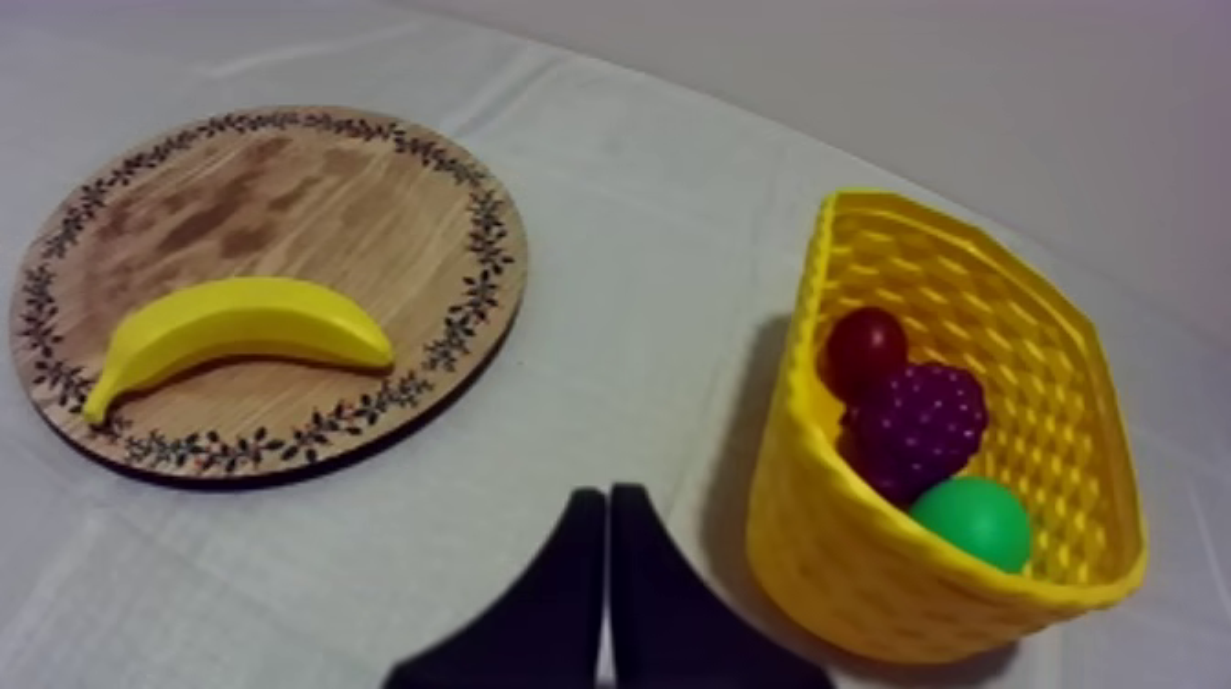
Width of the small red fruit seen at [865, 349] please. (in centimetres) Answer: 5.3
